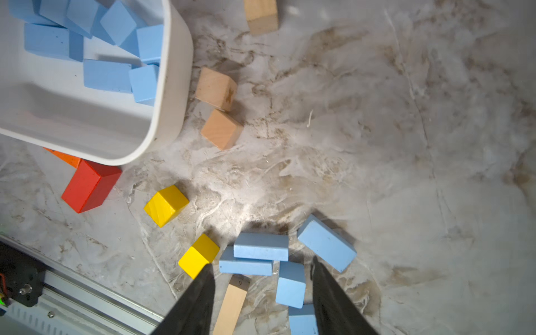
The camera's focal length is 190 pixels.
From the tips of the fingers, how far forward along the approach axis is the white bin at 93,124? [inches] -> 6.6 in
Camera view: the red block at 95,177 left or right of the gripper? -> Left
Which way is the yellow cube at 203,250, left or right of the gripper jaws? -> Left
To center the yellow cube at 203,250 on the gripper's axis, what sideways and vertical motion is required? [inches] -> Left 2.8 in, down 3.6 in
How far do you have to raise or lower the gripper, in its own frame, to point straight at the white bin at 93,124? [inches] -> Up 1.0 in
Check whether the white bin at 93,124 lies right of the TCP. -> No
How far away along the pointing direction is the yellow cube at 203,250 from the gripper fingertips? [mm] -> 92 mm
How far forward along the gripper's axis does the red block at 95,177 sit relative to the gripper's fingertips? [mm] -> 124 mm
